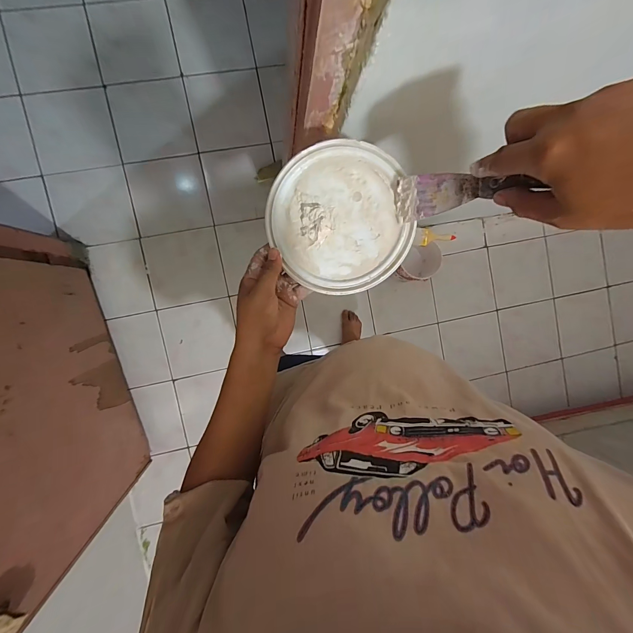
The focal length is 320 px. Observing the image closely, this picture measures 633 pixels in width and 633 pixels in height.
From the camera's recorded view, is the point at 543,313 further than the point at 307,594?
Yes

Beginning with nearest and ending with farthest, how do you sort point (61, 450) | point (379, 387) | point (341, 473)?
point (341, 473) < point (379, 387) < point (61, 450)

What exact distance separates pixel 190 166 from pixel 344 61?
122.5 cm

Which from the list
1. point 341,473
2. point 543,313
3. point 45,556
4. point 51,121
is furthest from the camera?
point 543,313

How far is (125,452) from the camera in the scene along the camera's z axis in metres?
1.170

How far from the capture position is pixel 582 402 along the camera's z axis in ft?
5.363

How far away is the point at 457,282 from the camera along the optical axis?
1526 millimetres

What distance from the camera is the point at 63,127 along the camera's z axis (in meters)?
1.286

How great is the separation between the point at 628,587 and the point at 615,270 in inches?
76.98

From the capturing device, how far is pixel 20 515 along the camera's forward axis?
2.426ft

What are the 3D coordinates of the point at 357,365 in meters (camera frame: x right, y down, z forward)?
(0.051, 0.062, 0.401)

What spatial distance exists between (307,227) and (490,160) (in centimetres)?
20.8

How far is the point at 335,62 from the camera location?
33.6 centimetres

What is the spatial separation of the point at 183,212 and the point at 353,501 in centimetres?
139.6

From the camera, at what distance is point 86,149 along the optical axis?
4.249 feet

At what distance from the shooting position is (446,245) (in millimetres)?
1496

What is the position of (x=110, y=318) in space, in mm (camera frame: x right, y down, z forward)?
(-851, 10, 1314)

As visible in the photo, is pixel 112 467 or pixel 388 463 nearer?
pixel 388 463

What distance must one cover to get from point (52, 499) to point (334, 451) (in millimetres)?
962

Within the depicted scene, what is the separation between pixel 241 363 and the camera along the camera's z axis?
0.379m

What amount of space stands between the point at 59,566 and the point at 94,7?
196.9 cm

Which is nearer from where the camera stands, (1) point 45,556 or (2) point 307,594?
(2) point 307,594

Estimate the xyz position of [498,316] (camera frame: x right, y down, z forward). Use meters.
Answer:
(0.893, 0.001, 1.556)
